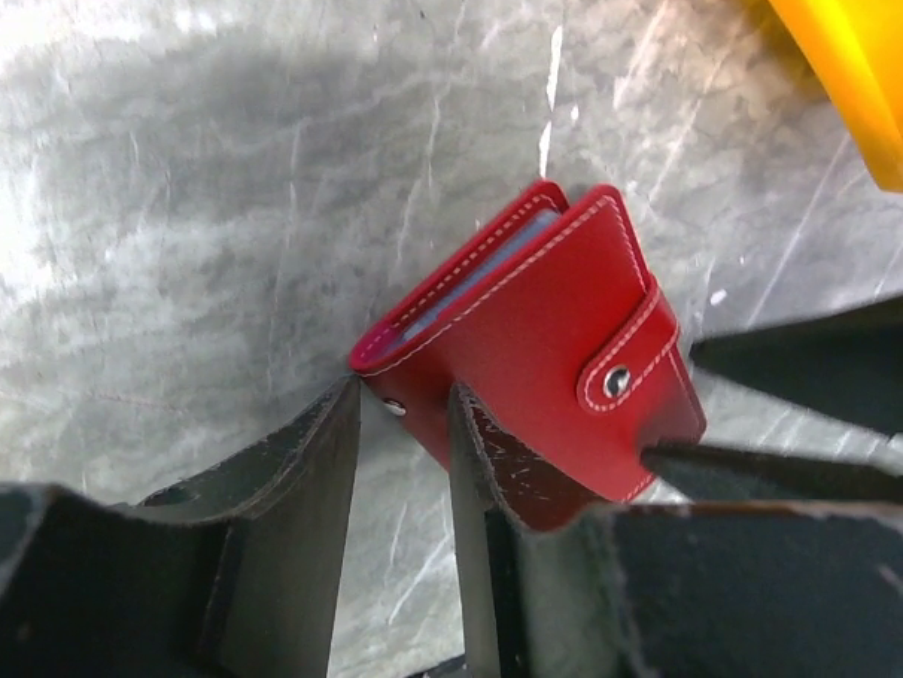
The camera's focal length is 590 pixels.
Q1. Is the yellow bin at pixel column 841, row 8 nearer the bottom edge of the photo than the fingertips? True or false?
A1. False

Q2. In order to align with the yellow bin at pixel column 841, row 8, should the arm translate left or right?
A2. right

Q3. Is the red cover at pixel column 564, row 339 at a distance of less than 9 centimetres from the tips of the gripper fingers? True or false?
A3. True

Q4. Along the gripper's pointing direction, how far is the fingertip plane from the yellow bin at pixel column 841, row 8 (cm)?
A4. 5.9

